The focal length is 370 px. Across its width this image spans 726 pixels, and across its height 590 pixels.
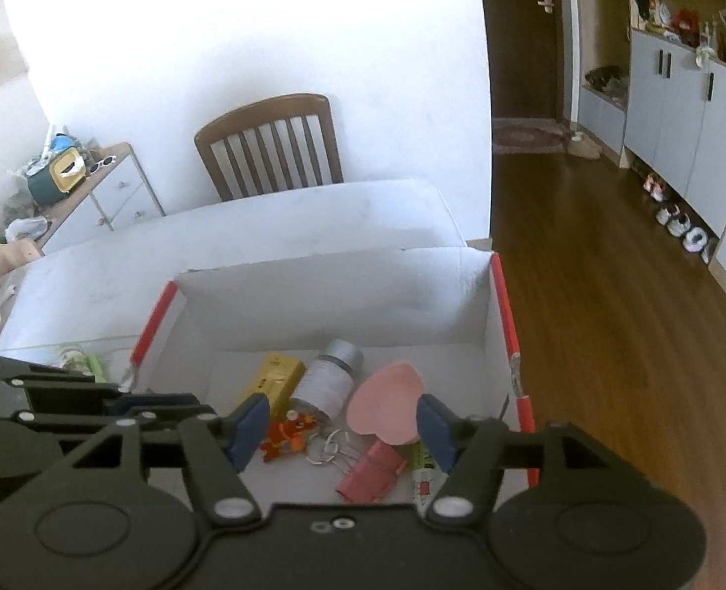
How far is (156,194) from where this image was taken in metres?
1.28

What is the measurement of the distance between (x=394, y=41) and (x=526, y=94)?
6.405 feet

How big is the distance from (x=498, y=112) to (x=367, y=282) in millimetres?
2740

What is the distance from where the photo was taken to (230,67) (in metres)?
0.97

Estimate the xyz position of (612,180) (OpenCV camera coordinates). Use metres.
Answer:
(1.540, -0.723, 1.839)

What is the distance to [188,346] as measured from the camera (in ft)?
1.03

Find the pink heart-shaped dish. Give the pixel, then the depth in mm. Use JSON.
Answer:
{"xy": [387, 403], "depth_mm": 272}

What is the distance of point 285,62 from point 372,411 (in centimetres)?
110.0

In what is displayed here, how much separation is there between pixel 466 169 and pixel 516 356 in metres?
1.19

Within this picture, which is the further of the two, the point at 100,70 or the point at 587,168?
the point at 587,168

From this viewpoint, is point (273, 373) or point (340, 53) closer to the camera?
point (273, 373)

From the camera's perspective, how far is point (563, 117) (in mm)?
2361

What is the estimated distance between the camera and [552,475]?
0.203 ft

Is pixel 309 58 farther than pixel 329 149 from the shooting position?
No

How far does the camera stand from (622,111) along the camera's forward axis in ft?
5.56

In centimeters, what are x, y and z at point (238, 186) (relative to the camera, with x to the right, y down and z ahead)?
(-43.1, -38.5, 121.2)

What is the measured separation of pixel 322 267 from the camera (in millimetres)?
290

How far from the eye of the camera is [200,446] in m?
0.07
